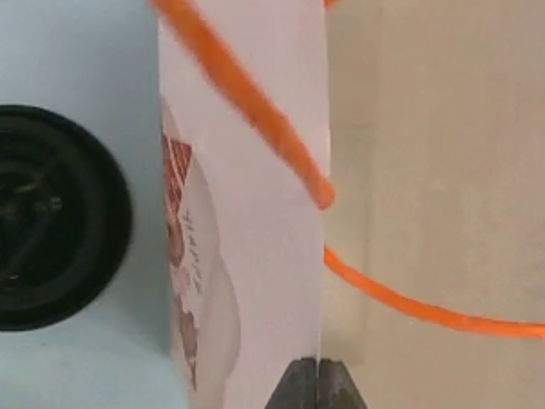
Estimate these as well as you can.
point [51, 187] camera depth: 28 centimetres
point [353, 400] observed depth: 11 centimetres
point [82, 11]/point [22, 265] farther from lens: Point [82, 11]
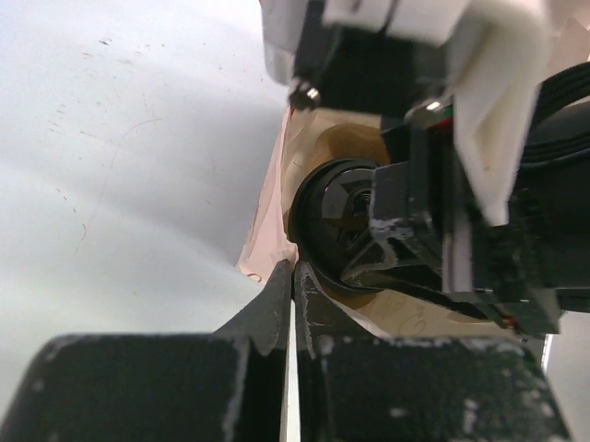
point [126, 80] camera depth: 39 centimetres
point [71, 98] observed depth: 37 centimetres
point [115, 29]/point [572, 238] farther from lens: Point [115, 29]
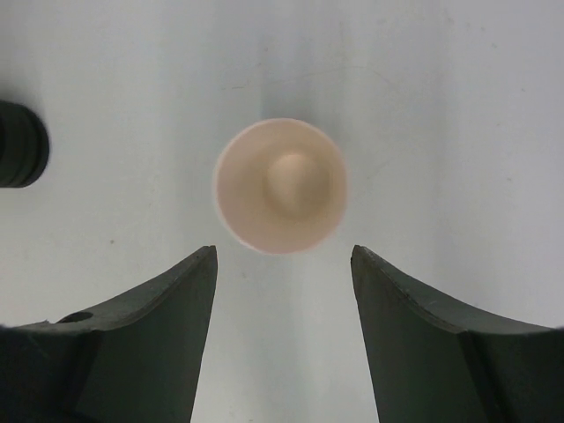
point [445, 315] camera depth: 7 centimetres
point [281, 352] observed depth: 34 centimetres
